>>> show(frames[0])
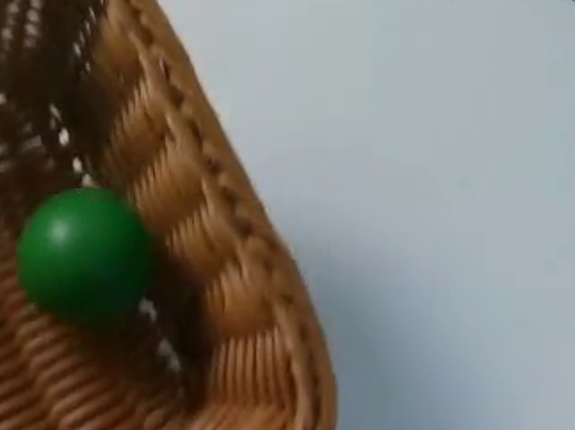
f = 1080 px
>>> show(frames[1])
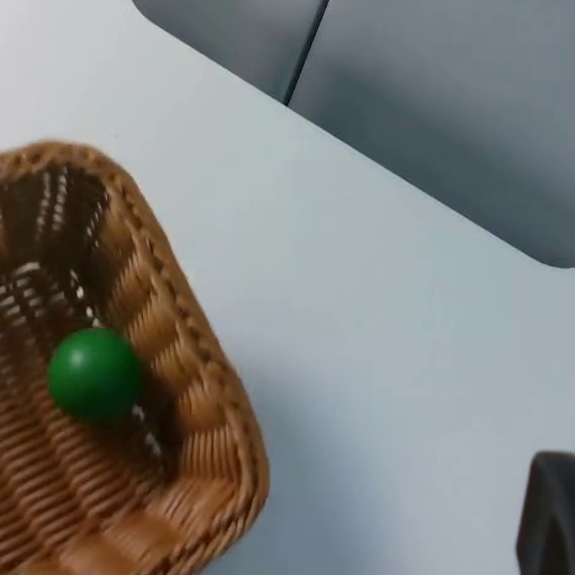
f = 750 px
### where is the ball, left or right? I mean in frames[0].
Left.

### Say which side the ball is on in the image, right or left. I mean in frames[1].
Left.

